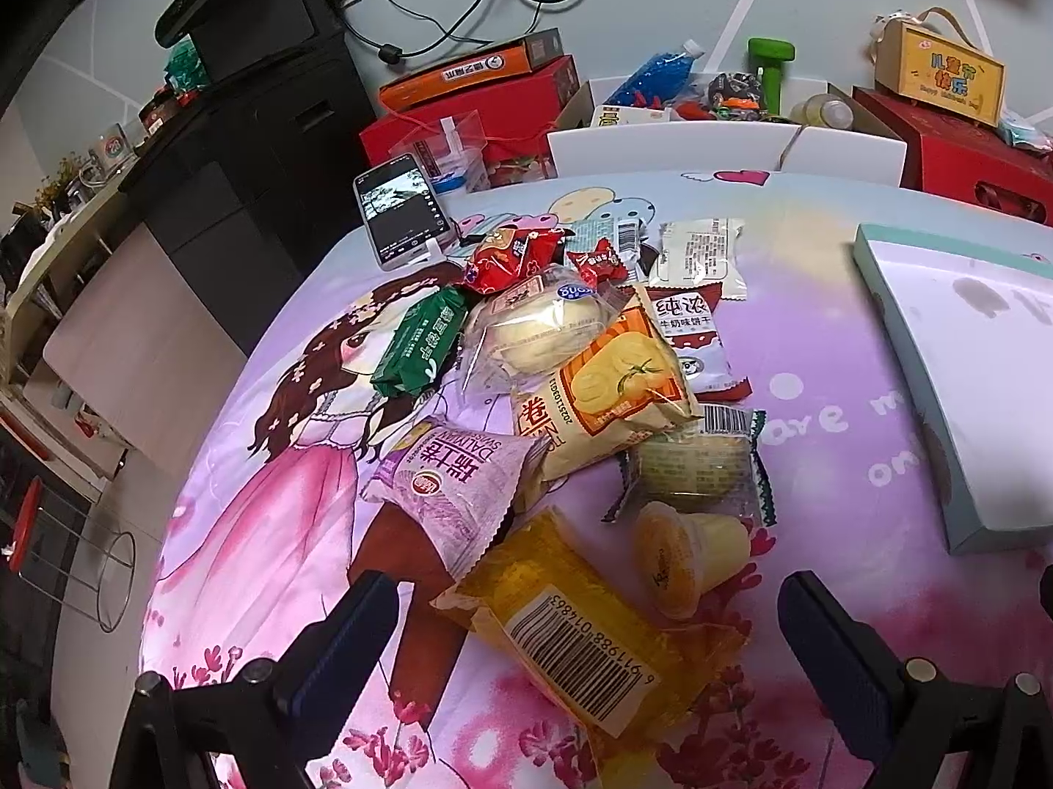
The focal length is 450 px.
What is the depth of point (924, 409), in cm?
18.6
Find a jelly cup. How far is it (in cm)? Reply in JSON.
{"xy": [686, 550], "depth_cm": 15.2}
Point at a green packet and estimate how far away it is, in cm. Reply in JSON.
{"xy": [422, 341], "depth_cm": 25.5}
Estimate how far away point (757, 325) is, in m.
0.253
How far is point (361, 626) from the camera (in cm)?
8.3
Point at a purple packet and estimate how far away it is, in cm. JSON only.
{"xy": [459, 484], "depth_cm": 17.2}
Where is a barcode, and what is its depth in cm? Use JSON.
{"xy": [572, 621], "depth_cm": 14.0}
